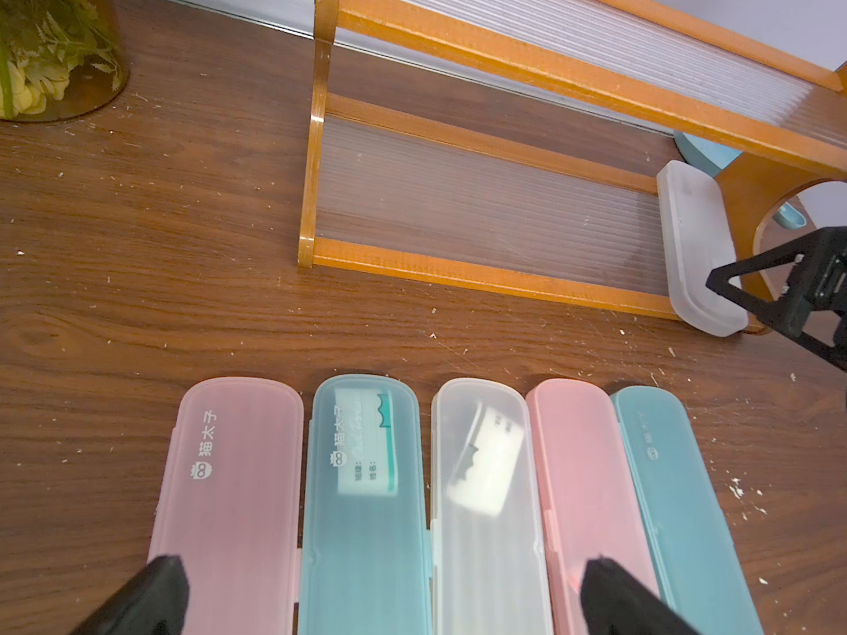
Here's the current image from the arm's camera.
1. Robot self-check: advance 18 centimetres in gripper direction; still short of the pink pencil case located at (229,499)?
nope
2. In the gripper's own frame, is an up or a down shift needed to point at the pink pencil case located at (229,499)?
In gripper coordinates, the vertical direction toward the pink pencil case located at (229,499) is down.
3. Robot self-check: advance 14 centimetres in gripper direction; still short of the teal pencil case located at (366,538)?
nope
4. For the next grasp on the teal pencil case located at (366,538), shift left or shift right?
Should be left.
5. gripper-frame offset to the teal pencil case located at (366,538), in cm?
It's 1.7 centimetres to the left, 11.1 centimetres down and 9.6 centimetres forward.
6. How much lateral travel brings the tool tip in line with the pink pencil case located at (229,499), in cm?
About 9.5 centimetres to the left, I think.
